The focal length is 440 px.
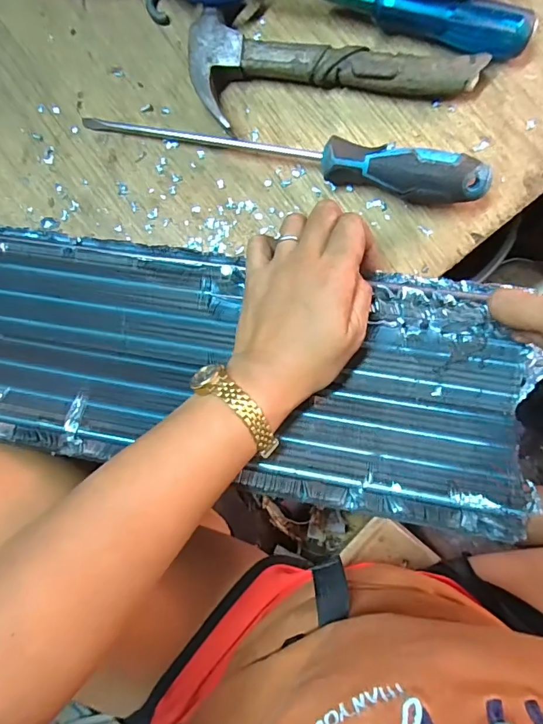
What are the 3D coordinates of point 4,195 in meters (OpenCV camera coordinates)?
(-0.225, -0.140, 0.368)

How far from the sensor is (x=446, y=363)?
0.980ft

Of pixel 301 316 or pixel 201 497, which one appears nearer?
pixel 201 497

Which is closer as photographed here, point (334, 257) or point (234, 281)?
point (334, 257)

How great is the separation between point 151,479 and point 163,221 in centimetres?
21.3

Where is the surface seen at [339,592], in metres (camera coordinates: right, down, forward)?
(0.048, 0.162, 0.307)

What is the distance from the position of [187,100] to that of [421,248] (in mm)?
212

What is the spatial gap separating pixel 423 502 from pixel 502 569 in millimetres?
209

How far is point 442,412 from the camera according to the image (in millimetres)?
299

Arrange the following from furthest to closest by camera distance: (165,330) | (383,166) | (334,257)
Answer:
(165,330) → (383,166) → (334,257)

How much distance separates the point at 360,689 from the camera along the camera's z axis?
181 millimetres

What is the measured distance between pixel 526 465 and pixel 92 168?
26.33 inches

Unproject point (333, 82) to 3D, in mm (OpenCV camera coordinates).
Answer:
(44, -198, 308)

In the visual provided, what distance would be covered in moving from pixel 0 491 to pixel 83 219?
21.7 centimetres

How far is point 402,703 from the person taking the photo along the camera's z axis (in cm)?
16.8

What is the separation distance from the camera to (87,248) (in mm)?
334

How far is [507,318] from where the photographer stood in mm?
254

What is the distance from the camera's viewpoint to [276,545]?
701 millimetres

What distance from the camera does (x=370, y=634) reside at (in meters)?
0.232

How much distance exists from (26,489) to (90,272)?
163 mm

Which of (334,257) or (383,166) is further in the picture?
(383,166)

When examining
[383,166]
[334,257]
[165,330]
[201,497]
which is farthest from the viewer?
[165,330]

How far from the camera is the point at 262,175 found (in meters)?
0.333
